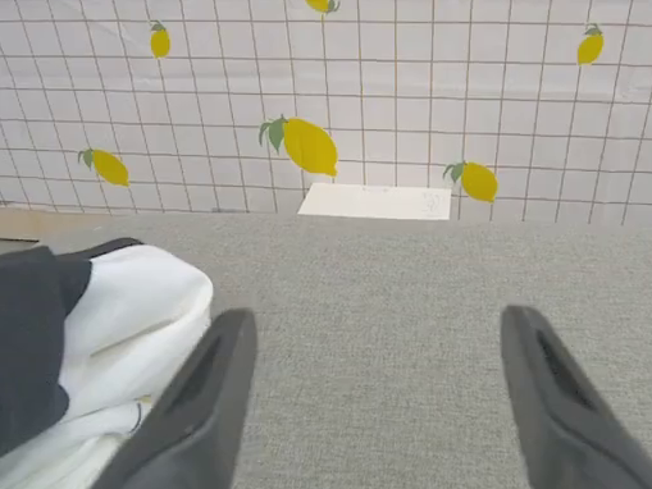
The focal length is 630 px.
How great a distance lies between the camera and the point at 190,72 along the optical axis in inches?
37.36

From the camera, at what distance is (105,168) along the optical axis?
106.9 cm

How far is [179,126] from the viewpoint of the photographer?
3.287 ft

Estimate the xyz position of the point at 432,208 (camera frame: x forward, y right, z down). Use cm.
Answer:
(90.5, 15.1, -5.3)

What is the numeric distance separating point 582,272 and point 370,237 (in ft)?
0.45

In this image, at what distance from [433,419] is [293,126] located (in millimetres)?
742

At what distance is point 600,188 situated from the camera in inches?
36.10

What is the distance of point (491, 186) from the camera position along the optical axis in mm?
950

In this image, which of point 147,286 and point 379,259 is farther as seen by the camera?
point 379,259

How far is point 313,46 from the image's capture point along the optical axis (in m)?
0.90

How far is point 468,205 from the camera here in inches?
38.34

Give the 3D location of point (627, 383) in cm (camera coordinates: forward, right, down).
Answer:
(28.3, 13.9, 6.4)

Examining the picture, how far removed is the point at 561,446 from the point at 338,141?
2.891ft

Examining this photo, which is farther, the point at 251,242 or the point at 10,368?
the point at 251,242

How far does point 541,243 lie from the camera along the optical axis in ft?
1.33

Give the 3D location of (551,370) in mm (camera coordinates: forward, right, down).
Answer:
(117, 43, 24)

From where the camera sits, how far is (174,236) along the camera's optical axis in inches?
17.59

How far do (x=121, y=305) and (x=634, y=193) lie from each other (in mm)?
868

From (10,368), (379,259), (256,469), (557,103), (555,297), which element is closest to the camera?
(10,368)

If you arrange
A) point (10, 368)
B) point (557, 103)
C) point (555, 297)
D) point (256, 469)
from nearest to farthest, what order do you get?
point (10, 368)
point (256, 469)
point (555, 297)
point (557, 103)

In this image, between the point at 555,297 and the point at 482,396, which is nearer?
the point at 482,396

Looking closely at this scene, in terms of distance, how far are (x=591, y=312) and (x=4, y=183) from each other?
1.07m

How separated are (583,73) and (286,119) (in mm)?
421
